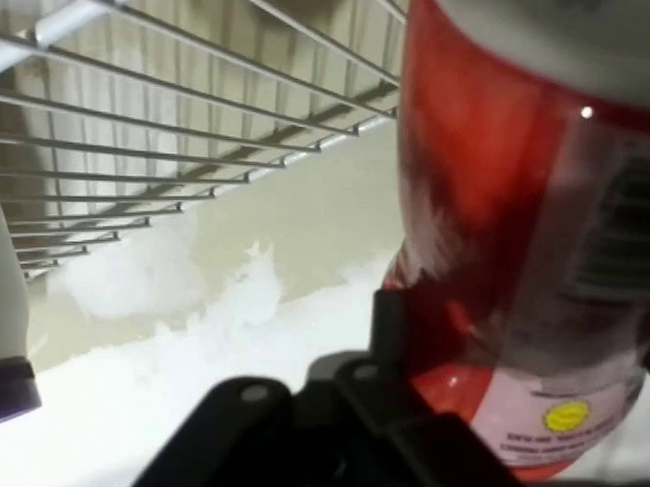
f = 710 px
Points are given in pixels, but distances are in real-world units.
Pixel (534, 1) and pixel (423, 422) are 6 cm apart.
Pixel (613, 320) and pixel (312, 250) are 37 cm apart.
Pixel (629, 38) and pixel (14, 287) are 22 cm apart.
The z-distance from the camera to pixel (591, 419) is 14 cm.
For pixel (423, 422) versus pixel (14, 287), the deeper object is pixel (14, 287).
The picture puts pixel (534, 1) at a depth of 9 cm.
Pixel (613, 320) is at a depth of 11 cm.
